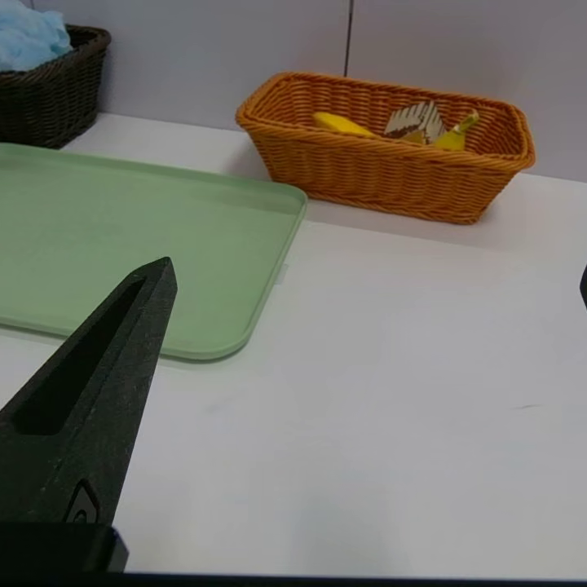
Input: Please estimate the real-world length of the orange basket, taking its longest visible dimension. In cm, please. A rough figure will do. Leave out the unit.
Output: 26
